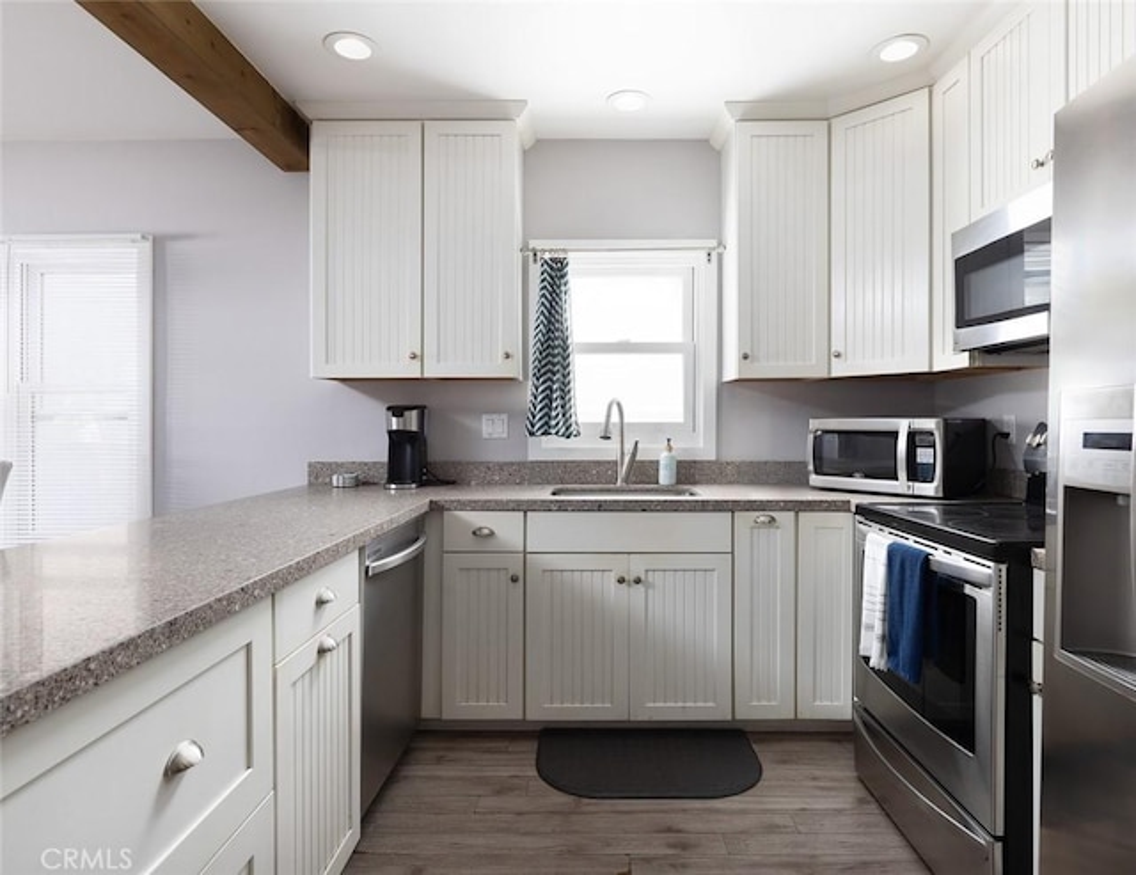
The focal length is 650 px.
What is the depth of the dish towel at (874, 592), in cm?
180.8
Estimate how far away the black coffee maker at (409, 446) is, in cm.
268.4
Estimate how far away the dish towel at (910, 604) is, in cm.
165.7
